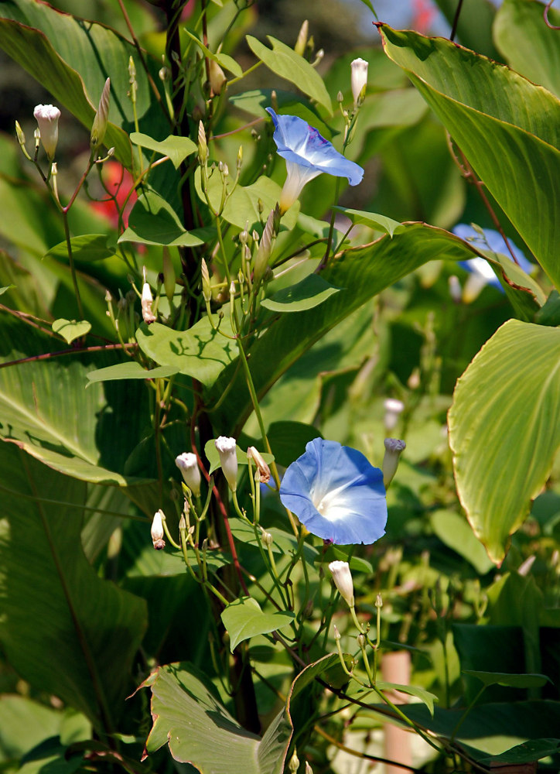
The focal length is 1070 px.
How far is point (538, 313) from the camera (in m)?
0.82
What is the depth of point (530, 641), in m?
0.86
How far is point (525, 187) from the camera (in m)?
0.76
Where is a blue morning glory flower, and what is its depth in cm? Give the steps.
Position in the image: (336, 494)
Endpoints: (297, 459), (382, 535)
Size in the image = √((382 - 297)² + (535 - 459)²) = 114 px
True size ≈ 7.9 cm
Distance from the camera = focal length · true size / size in the image = 1070 · 7.9 / 114 = 74.1 cm
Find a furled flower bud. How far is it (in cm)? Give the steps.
Position in the image: (265, 246)
Endpoints: (256, 282), (277, 207)
Size in the image = √((277 - 256)² + (282 - 207)²) = 78 px
True size ≈ 5.0 cm
Distance from the camera = focal length · true size / size in the image = 1070 · 5.0 / 78 = 68.6 cm
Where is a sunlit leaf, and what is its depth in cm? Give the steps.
Position in the image: (291, 68)
Endpoints: (247, 35), (332, 105)
Size in the image = √((332 - 247)² + (105 - 35)²) = 110 px
True size ≈ 7.7 cm
Distance from the camera = focal length · true size / size in the image = 1070 · 7.7 / 110 = 74.9 cm
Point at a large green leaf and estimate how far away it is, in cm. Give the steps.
Position in the image: (331, 312)
Endpoints: (210, 405), (438, 228)
Size in the image = √((438 - 210)² + (405 - 228)²) = 289 px
True size ≈ 20.9 cm
Distance from the camera = focal length · true size / size in the image = 1070 · 20.9 / 289 = 77.4 cm
